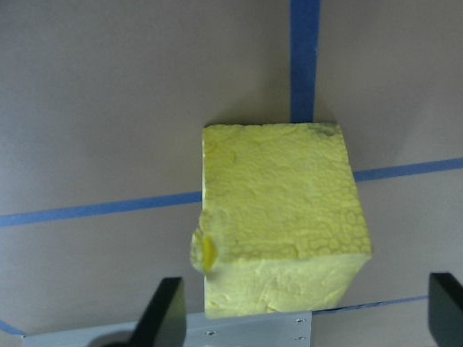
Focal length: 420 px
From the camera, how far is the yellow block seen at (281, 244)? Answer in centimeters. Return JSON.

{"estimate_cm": 13.9}

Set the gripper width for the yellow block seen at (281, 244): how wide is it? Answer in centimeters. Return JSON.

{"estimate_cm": 5.8}

